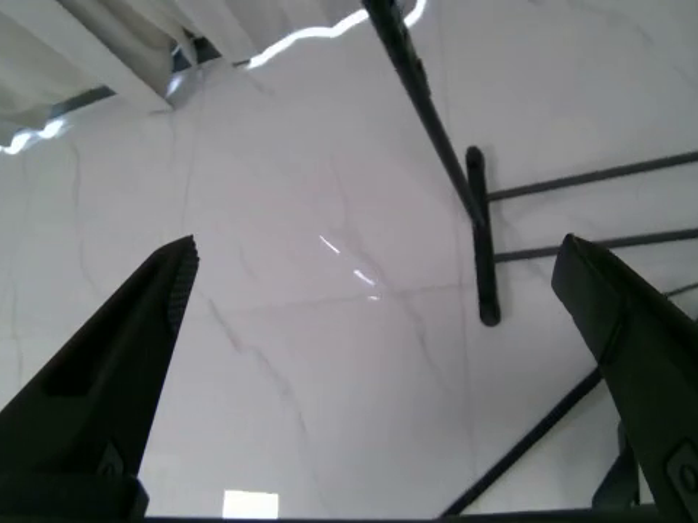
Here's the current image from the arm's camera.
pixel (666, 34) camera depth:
1.02 m
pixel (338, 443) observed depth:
1.00 m
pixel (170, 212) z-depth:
1.42 m
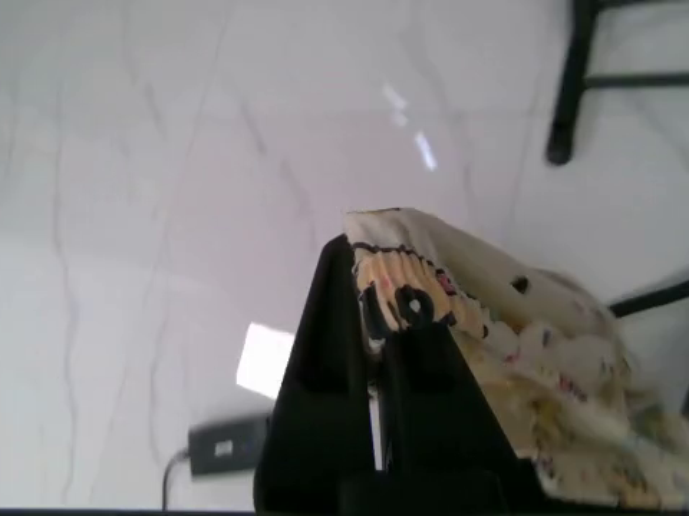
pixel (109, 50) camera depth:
1.40 m
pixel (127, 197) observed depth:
1.23 m
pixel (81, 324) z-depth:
1.21 m
